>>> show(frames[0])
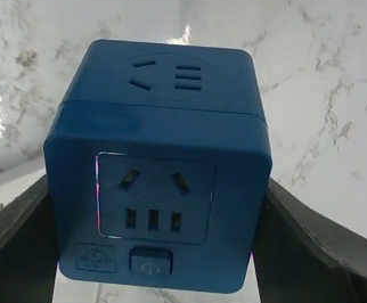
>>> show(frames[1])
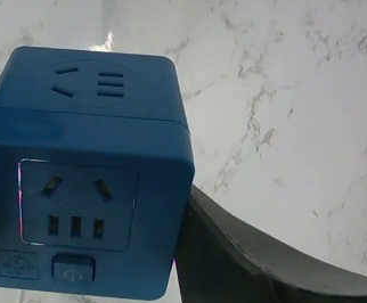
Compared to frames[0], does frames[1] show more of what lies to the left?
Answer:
no
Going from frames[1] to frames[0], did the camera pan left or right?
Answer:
left
